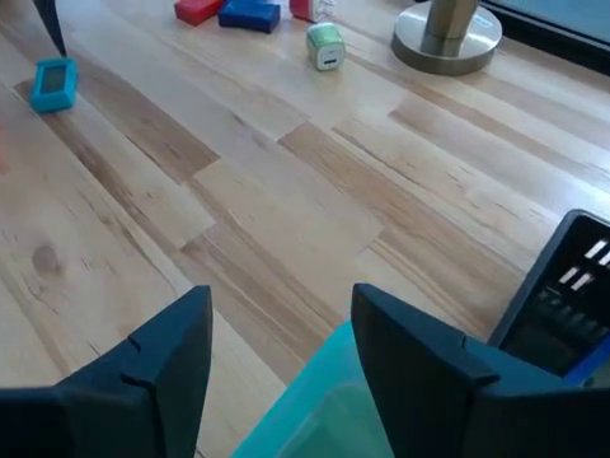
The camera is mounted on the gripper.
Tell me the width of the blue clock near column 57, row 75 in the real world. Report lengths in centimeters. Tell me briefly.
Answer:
Somewhere near 3.8cm.
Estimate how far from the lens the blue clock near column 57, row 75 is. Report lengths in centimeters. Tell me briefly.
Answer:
40.0cm from the camera.
